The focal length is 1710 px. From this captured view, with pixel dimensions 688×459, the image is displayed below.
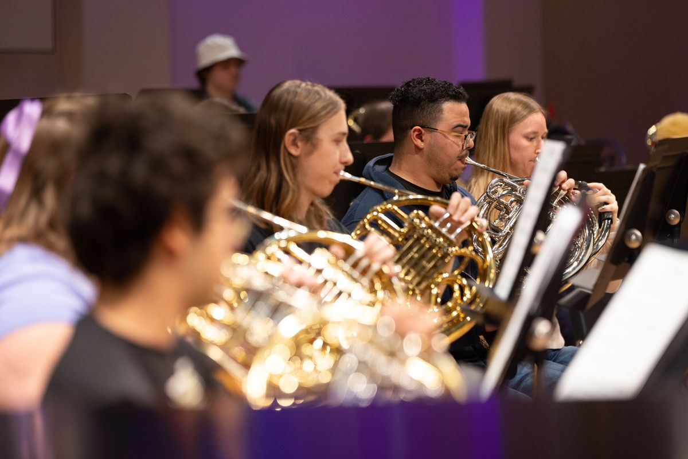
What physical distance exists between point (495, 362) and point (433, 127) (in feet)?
11.9

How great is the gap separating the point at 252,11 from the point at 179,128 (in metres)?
11.6

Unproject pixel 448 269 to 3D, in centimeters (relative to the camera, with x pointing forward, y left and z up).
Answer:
(457, -28, -11)

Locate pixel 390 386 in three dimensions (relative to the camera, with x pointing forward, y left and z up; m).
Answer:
(2.31, -0.06, -0.21)

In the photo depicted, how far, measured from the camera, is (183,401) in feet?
7.35

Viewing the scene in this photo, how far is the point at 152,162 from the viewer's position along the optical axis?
7.03 feet

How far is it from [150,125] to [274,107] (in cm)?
242

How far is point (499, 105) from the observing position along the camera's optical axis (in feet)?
21.7

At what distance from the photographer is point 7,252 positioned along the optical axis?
2822mm

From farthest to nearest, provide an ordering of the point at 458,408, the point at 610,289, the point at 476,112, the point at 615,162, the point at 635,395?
the point at 615,162 > the point at 476,112 > the point at 610,289 > the point at 635,395 > the point at 458,408

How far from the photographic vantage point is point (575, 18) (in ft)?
47.1

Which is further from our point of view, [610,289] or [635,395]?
[610,289]

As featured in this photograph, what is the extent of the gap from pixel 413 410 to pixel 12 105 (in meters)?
3.41

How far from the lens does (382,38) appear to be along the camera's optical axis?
14.5 m

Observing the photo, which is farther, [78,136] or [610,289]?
[610,289]

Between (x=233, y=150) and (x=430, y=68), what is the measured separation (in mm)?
12551

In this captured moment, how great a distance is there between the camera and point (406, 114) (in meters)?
6.19

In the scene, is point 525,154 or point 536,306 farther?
point 525,154

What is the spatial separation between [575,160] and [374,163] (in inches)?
75.6

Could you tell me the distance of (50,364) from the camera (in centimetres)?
253

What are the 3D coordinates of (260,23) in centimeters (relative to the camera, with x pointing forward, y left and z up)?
(1373, 67, 165)

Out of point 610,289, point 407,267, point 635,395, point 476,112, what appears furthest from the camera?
point 476,112

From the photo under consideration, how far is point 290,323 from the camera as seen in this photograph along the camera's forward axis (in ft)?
8.25
